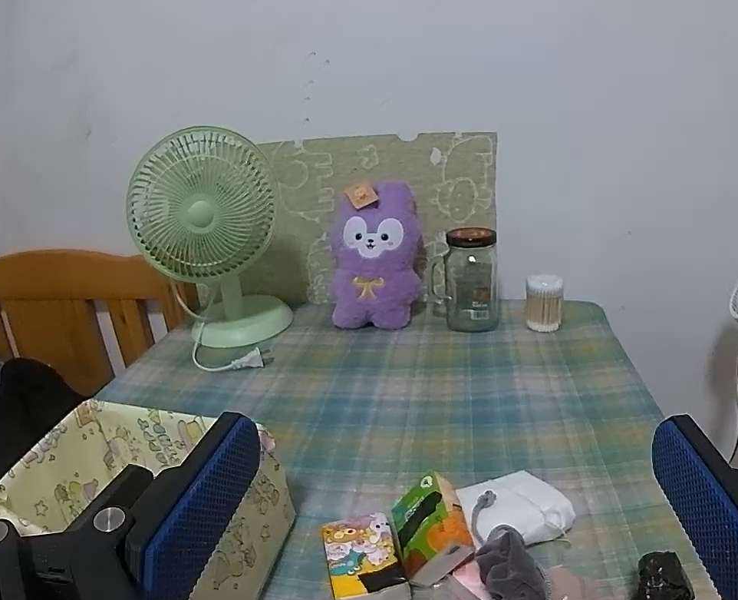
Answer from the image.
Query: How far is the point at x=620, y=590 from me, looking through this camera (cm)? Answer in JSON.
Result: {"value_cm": 24.8}
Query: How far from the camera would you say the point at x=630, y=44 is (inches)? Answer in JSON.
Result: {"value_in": 22.7}
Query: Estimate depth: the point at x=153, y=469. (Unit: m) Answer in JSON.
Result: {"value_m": 0.371}
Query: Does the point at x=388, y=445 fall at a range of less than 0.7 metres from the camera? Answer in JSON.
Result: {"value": true}
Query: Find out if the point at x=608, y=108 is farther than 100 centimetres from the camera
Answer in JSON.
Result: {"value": false}
